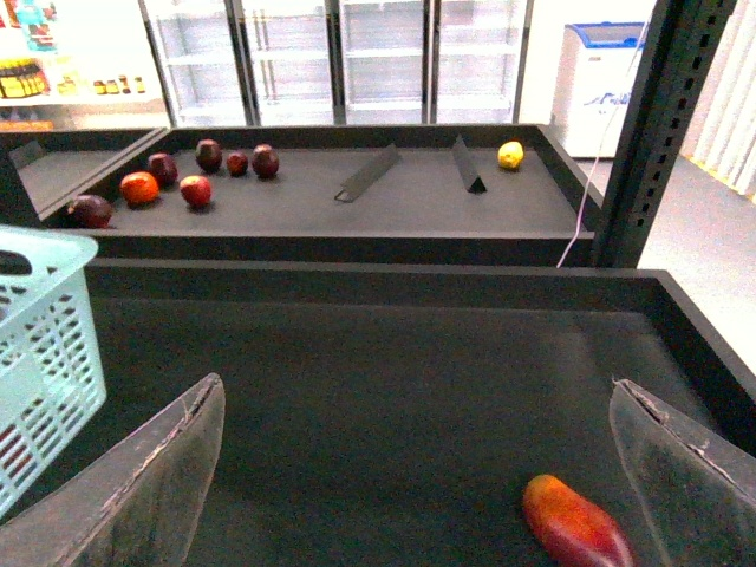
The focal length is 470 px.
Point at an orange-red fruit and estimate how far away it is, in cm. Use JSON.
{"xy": [578, 527], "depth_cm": 42.9}
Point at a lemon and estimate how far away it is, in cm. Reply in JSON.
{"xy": [509, 154], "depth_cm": 130.2}
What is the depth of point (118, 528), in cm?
6.5
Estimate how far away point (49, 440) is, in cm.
48.8
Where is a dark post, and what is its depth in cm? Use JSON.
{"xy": [663, 129], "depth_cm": 64.9}
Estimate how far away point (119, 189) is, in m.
1.21
